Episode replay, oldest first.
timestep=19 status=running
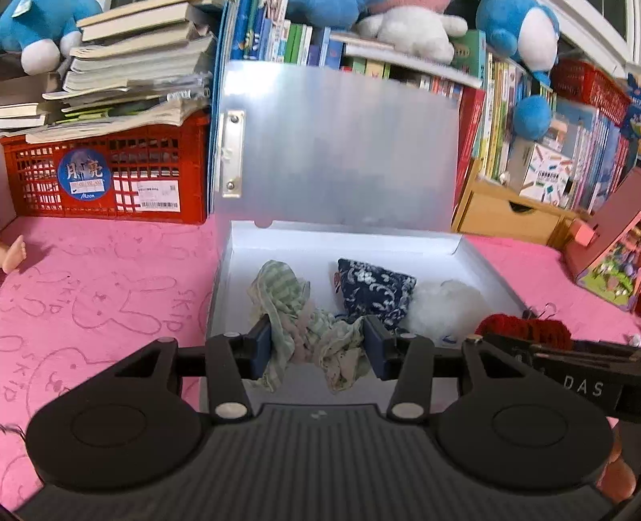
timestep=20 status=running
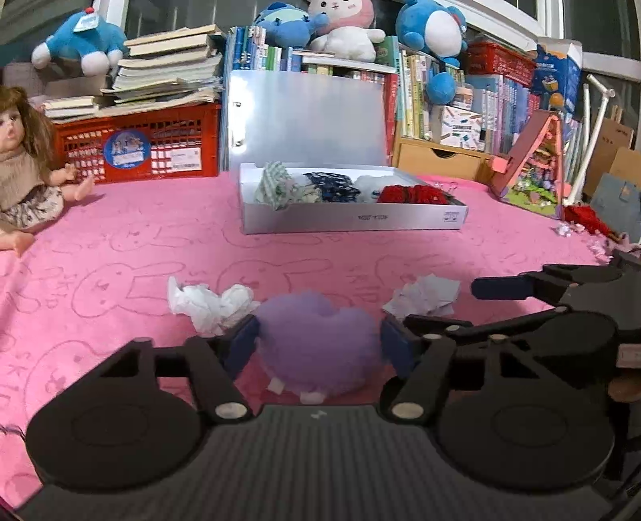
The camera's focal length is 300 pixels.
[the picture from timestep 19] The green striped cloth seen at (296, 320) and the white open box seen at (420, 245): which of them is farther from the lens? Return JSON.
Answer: {"estimate": "white open box"}
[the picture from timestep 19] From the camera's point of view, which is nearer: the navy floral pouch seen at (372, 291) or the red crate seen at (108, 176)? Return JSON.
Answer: {"estimate": "navy floral pouch"}
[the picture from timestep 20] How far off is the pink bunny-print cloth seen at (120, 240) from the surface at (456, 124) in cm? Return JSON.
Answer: {"estimate_cm": 71}
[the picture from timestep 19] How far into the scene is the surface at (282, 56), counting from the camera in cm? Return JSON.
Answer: {"estimate_cm": 30}
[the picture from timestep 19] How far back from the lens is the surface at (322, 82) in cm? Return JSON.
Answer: {"estimate_cm": 32}
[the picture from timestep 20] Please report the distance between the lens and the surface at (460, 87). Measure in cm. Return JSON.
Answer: {"estimate_cm": 59}
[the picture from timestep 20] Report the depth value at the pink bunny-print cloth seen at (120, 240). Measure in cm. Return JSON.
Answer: {"estimate_cm": 28}
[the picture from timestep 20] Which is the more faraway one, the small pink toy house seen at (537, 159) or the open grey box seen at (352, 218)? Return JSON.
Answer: {"estimate": "small pink toy house"}
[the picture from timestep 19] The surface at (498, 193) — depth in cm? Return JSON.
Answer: {"estimate_cm": 42}
